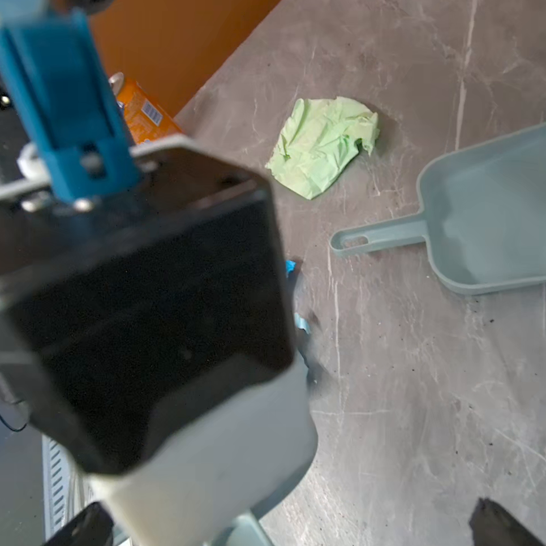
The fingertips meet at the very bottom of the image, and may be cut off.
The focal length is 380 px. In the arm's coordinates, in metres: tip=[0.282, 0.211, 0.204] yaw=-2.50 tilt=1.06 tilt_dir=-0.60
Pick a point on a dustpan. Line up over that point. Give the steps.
Dustpan: at (519, 210)
Where the gripper would land: (435, 523)
Gap right in the picture ≈ 0.099 m
Gap up in the picture ≈ 0.196 m
Picture right, in the arm's axes = (cos(yaw), sin(yaw)) = (cos(-2.50), sin(-2.50)) = (-0.801, -0.598)
Picture up, in the arm's axes = (-sin(yaw), cos(yaw)) = (0.598, -0.801)
Move = gap right · picture right + gap up · picture up = 0.099 · (-0.801, -0.598) + 0.196 · (0.598, -0.801) = (0.038, -0.216) m
Goal = tip + move = (0.282, 0.211) + (0.038, -0.216) = (0.320, -0.005) m
Length of the move = √(0.038² + (-0.216)²) = 0.219 m
Already lined up (within 0.02 m)? 0.219 ≥ 0.02, so no
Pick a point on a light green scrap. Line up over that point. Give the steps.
Light green scrap: at (322, 145)
Where the gripper would land: (435, 523)
Gap right in the picture ≈ -0.052 m
Gap up in the picture ≈ 0.331 m
Picture right, in the arm's axes = (cos(yaw), sin(yaw)) = (cos(-2.50), sin(-2.50)) = (-0.801, -0.598)
Picture up, in the arm's axes = (-sin(yaw), cos(yaw)) = (0.598, -0.801)
Move = gap right · picture right + gap up · picture up = -0.052 · (-0.801, -0.598) + 0.331 · (0.598, -0.801) = (0.240, -0.234) m
Goal = tip + move = (0.282, 0.211) + (0.240, -0.234) = (0.522, -0.023) m
Length of the move = √(0.240² + (-0.234)²) = 0.335 m
Already lined up (within 0.02 m)? 0.335 ≥ 0.02, so no
